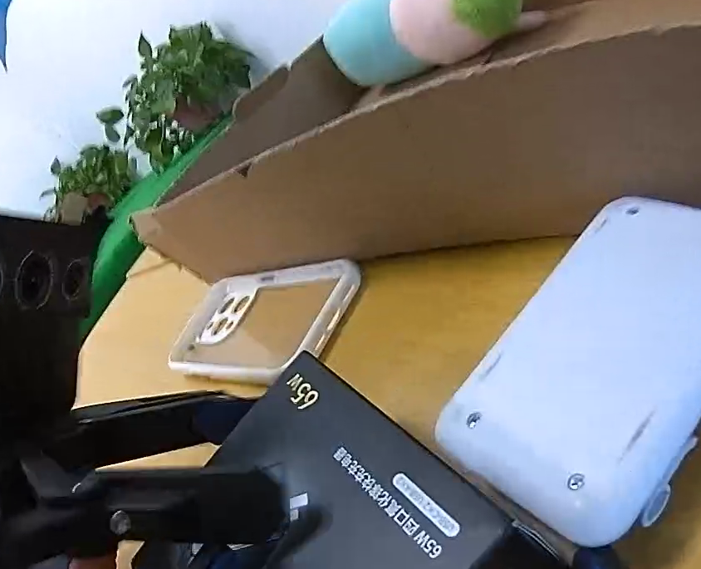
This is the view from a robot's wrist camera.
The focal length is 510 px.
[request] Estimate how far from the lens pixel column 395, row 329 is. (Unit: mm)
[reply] I'd say 218 millimeters.
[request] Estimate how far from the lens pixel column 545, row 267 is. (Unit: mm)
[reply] I'd say 187 millimeters.
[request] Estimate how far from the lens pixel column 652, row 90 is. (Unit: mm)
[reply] I'd say 118 millimeters.
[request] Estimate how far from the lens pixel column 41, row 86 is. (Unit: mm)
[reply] I'd say 1928 millimeters.
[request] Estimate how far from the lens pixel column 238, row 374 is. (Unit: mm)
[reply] I'd say 268 millimeters.
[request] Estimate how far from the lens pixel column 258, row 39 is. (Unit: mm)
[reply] I'd say 1284 millimeters.
